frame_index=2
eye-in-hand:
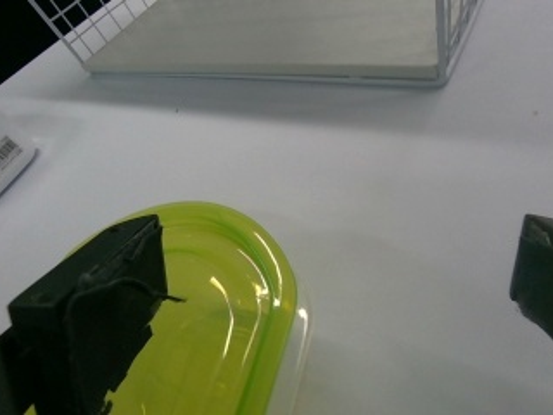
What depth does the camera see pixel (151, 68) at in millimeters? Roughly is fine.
369
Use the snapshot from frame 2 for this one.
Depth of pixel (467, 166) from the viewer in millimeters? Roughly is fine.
184
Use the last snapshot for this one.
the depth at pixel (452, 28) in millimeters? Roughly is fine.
233
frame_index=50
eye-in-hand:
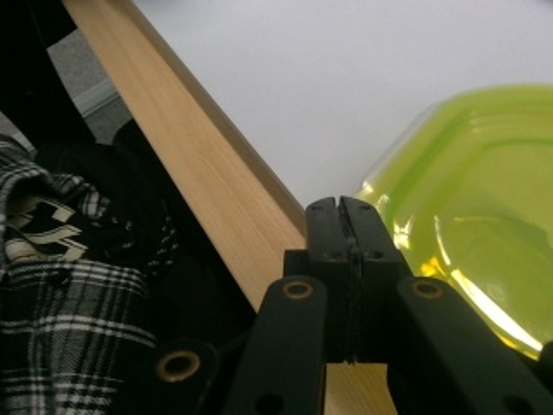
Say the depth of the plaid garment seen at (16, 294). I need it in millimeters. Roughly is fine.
225
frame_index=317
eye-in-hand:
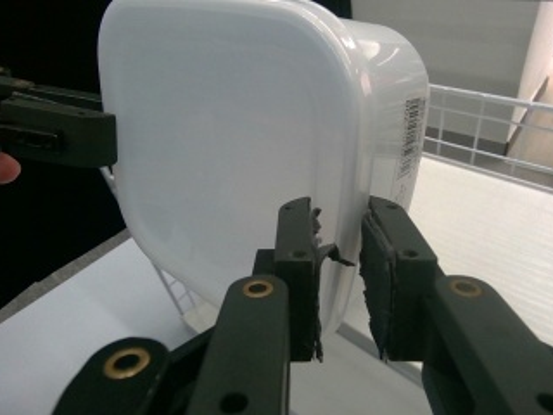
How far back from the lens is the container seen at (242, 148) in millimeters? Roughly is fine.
143
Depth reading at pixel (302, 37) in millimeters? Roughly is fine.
97
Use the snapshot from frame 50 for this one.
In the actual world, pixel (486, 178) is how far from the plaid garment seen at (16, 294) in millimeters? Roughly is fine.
262
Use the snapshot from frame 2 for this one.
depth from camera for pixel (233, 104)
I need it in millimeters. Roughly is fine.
297
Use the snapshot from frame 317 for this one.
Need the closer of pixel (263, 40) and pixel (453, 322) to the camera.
pixel (453, 322)
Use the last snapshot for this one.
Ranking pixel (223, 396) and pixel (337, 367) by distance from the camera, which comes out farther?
pixel (337, 367)
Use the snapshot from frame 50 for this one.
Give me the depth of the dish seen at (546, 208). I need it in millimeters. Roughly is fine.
159
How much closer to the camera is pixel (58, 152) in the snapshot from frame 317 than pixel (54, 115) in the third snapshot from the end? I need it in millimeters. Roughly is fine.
253
